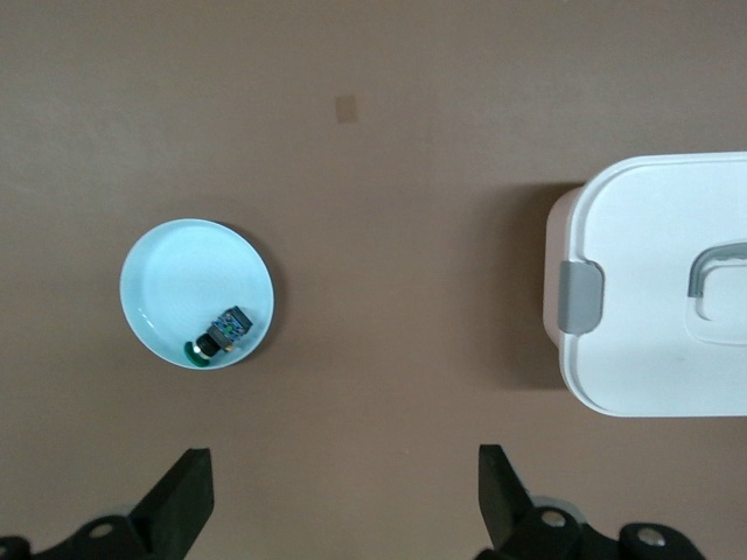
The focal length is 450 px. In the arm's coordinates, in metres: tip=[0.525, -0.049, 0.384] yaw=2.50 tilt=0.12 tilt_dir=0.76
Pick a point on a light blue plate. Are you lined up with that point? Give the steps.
Light blue plate: at (190, 268)
Going straight down, the gripper lands at: (375, 268)
Offset right in the image ≈ -0.225 m
Offset up in the image ≈ 0.003 m
Image right, in the arm's axes = (cos(yaw), sin(yaw)) = (cos(2.50), sin(2.50)) = (-0.801, 0.598)
Image up, in the arm's axes = (-sin(yaw), cos(yaw)) = (-0.598, -0.801)
Move = offset right * image right + offset up * image up = -0.225 * (-0.801, 0.598) + 0.003 * (-0.598, -0.801) = (0.178, -0.137) m
New position = tip + move = (0.525, -0.049) + (0.178, -0.137) = (0.703, -0.186) m
Length of the move = sqrt(0.178^2 + (-0.137)^2) = 0.225 m
Lined up (within 0.02 m)? 0.225 >= 0.02, so no
